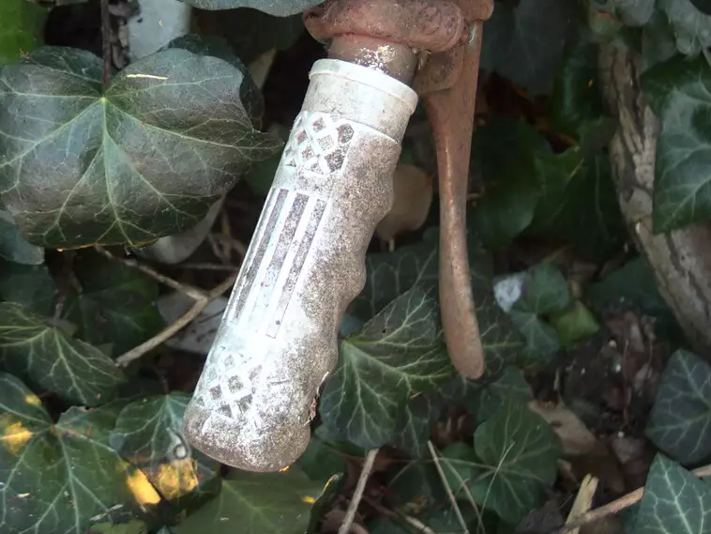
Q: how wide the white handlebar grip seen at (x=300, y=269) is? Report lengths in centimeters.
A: about 3.2 cm
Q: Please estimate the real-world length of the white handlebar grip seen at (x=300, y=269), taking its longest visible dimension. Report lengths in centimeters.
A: about 11.4 cm
